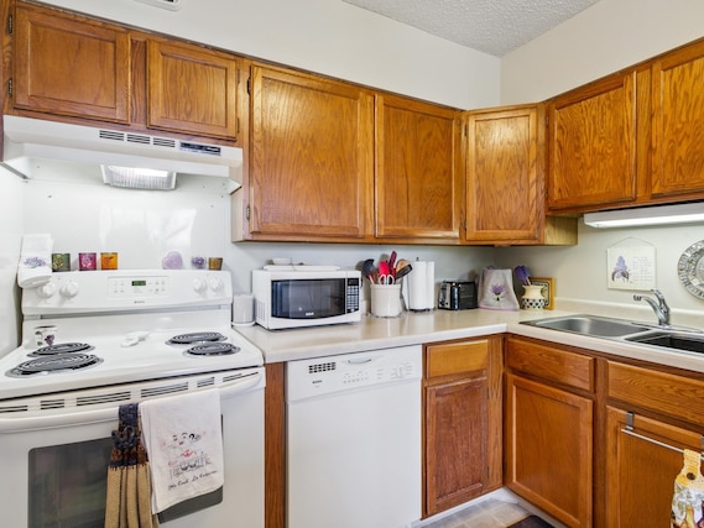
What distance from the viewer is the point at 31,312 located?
4.48 feet

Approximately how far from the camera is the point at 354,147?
1.85 m

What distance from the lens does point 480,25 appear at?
2097 millimetres

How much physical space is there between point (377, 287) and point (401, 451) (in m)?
0.83

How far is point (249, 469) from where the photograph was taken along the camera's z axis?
123 centimetres

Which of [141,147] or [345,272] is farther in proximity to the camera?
[345,272]

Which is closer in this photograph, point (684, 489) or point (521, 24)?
point (684, 489)

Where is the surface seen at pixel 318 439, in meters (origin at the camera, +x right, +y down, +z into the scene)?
(-0.13, 0.66, 1.37)

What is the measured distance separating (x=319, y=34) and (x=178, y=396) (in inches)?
67.7

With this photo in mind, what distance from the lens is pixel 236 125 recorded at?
62.4 inches

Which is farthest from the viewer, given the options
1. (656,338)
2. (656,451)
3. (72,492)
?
(656,338)

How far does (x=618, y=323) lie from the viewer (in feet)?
6.17

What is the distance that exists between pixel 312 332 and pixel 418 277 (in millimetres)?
820

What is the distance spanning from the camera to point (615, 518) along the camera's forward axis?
1407 mm

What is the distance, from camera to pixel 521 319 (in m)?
1.93

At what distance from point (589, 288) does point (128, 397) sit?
229 centimetres

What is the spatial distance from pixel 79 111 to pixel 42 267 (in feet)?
1.97

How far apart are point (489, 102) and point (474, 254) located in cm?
102

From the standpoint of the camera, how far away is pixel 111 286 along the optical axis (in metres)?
1.50

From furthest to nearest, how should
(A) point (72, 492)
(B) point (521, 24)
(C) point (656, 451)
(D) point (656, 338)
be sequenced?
(B) point (521, 24)
(D) point (656, 338)
(C) point (656, 451)
(A) point (72, 492)

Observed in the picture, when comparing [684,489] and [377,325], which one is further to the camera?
[377,325]

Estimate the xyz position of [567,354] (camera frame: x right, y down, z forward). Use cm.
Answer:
(92, 39, 156)

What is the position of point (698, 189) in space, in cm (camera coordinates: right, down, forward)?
(137, -29, 144)
